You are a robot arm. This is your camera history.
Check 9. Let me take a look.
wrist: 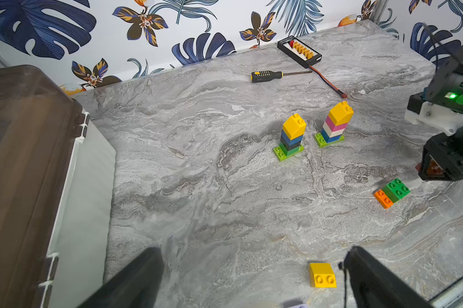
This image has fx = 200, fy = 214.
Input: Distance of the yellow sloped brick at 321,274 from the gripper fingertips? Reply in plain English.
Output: Estimated at 27.1 centimeters.
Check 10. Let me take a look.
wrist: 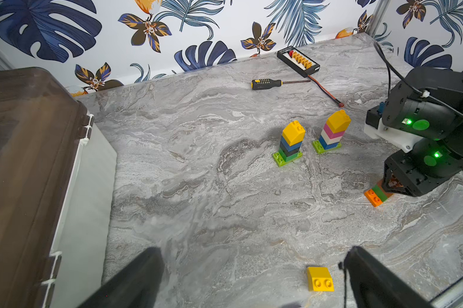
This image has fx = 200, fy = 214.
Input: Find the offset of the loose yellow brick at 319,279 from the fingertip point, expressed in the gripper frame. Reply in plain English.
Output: 10.1 centimeters to the right, 22.3 centimeters down and 12.6 centimeters forward to reach the loose yellow brick at 319,279.
